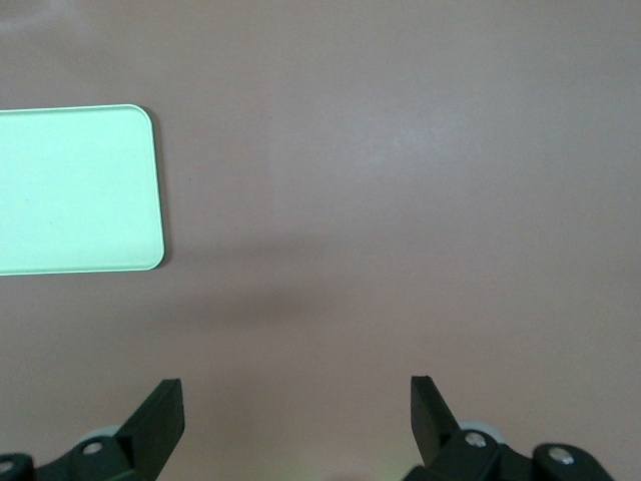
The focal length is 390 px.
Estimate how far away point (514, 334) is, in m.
0.649
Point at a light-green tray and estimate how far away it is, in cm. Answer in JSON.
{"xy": [81, 202], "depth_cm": 63.3}
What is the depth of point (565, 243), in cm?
62.4
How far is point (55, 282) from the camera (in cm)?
65.8
